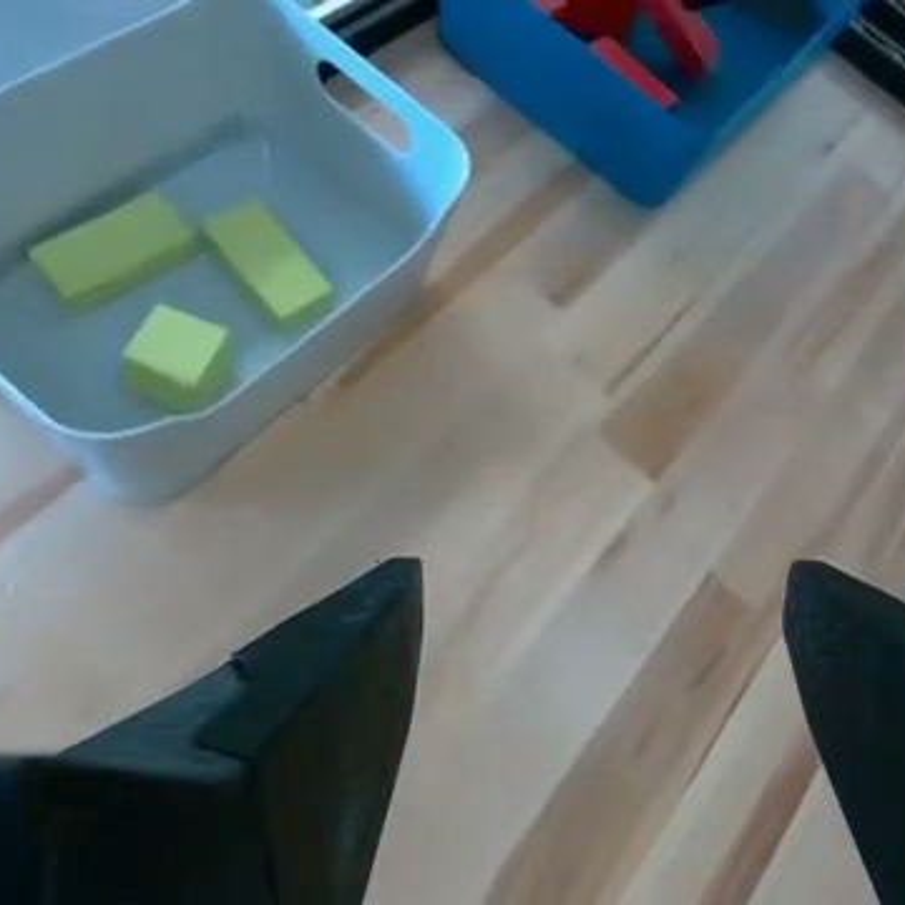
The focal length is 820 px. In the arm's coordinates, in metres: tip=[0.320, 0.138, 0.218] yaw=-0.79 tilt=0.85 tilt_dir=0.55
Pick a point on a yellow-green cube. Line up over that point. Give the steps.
Yellow-green cube: pixel (179, 350)
Going straight down, the gripper lands at: (423, 781)
Error right in the image ≈ -0.111 m
Error up in the image ≈ 0.152 m
Image right, in the arm's axes = (cos(yaw), sin(yaw)) = (cos(-0.79), sin(-0.79)) = (0.704, -0.710)
Image up, in the arm's axes = (-sin(yaw), cos(yaw)) = (0.710, 0.704)
Move = error right × image right + error up × image up = -0.111 × (0.704, -0.710) + 0.152 × (0.710, 0.704) = (0.030, 0.186) m
New position = tip + move = (0.320, 0.138) + (0.030, 0.186) = (0.350, 0.324) m
Distance to move = √(0.030² + 0.186²) = 0.188 m
Lined up already (within 0.02 m)? 0.188 ≥ 0.02, so no
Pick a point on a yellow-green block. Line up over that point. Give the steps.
Yellow-green block: pixel (114, 252)
Going straight down, the gripper lands at: (423, 781)
Error right in the image ≈ -0.149 m
Error up in the image ≈ 0.204 m
Image right, in the arm's axes = (cos(yaw), sin(yaw)) = (cos(-0.79), sin(-0.79)) = (0.704, -0.710)
Image up, in the arm's axes = (-sin(yaw), cos(yaw)) = (0.710, 0.704)
Move = error right × image right + error up × image up = -0.149 × (0.704, -0.710) + 0.204 × (0.710, 0.704) = (0.040, 0.249) m
New position = tip + move = (0.320, 0.138) + (0.040, 0.249) = (0.360, 0.387) m
Distance to move = √(0.040² + 0.249²) = 0.252 m
Lined up already (within 0.02 m)? 0.252 ≥ 0.02, so no
